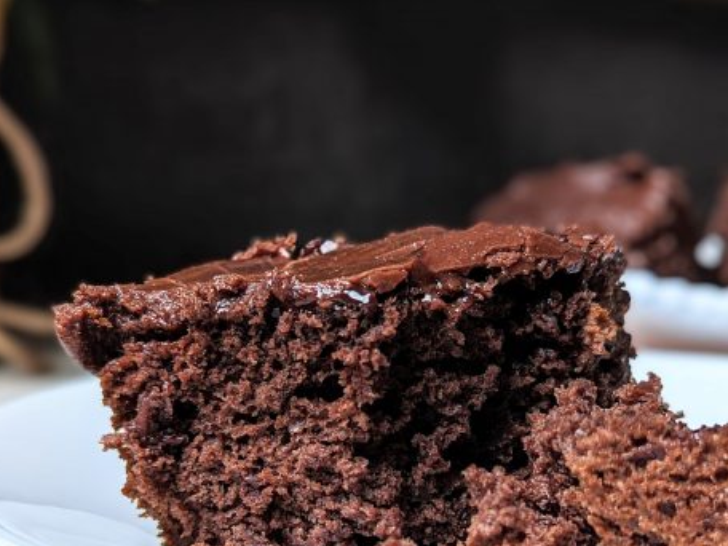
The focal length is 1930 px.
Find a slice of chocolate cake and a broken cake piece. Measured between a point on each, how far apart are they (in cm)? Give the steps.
Slice of chocolate cake: at (342, 396), depth ≈ 24.5 cm
Broken cake piece: at (666, 522), depth ≈ 21.8 cm
Gap in the image plane ≈ 4.0 cm
Depth gap = 24.5 − 21.8 = 2.7 cm
Straight-line distance = √(gap in the image plane² + depth gap²) = √(4.0² + 2.7²) = 4.8 cm
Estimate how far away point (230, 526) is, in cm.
24.8
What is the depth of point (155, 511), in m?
0.250
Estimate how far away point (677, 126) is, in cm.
64.8
